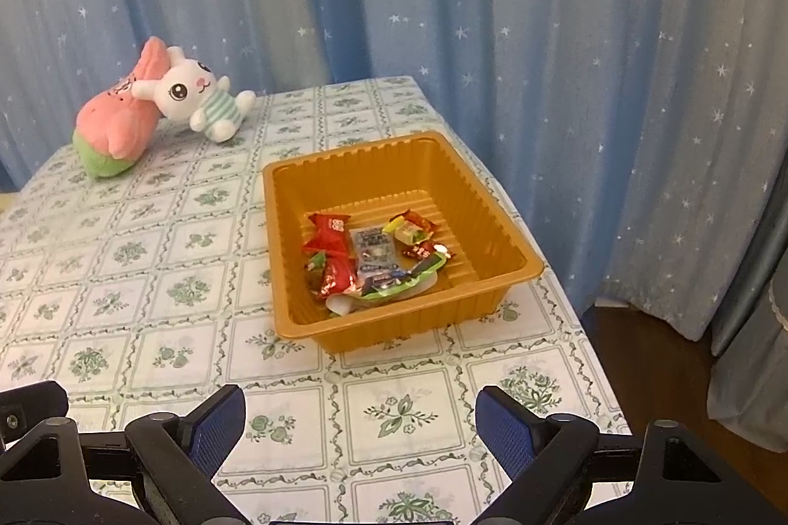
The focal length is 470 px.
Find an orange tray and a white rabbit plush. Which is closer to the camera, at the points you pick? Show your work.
Orange tray: at (384, 178), depth ≈ 54.2 cm
White rabbit plush: at (188, 92), depth ≈ 65.5 cm
Depths: 54.2 < 65.5
Closer to the camera: orange tray
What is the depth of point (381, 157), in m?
0.531
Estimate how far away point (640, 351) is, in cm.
119.8
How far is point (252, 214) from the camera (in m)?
0.555
